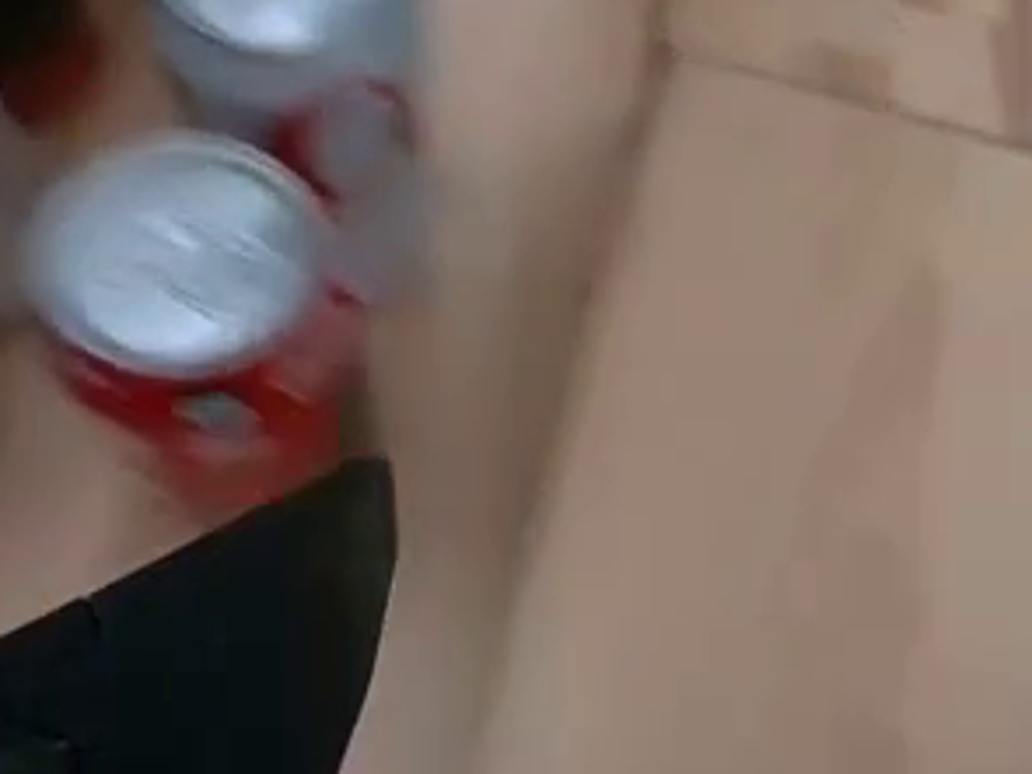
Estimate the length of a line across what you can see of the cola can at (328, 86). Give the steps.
Actual size ~ 5.3 cm
Endpoints: (184, 92), (415, 83)
Apparent size = sqrt((415 - 184)**2 + (92 - 83)**2) = 231 px
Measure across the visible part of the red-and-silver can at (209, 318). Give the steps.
Actual size ~ 5.5 cm
Endpoints: (60, 376), (328, 273)
Apparent size = sqrt((328 - 60)**2 + (376 - 273)**2) = 287 px
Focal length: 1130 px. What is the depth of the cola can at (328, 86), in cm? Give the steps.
Distance = focal length * actual size / apparent size = 1130 * 5.3 / 231 = 25.9 cm
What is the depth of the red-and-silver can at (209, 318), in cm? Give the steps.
Distance = focal length * actual size / apparent size = 1130 * 5.5 / 287 = 21.7 cm
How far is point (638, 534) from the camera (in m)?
0.295
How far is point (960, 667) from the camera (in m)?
0.293
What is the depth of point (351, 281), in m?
0.245
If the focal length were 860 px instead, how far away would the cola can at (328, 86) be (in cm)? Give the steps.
Distance = focal length * actual size / apparent size = 860 * 5.3 / 231 = 19.7 cm
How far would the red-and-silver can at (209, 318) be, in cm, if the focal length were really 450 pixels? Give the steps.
Distance = focal length * actual size / apparent size = 450 * 5.5 / 287 = 8.6 cm
